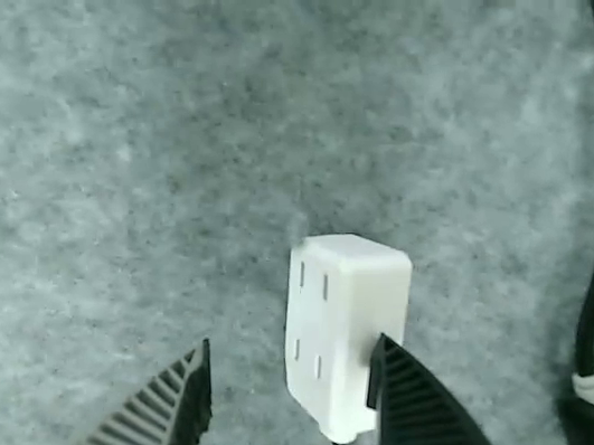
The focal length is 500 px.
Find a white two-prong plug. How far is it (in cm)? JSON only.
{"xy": [348, 293], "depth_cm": 12.3}
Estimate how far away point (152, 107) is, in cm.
13.3
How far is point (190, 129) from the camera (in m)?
0.135
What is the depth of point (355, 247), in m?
0.132
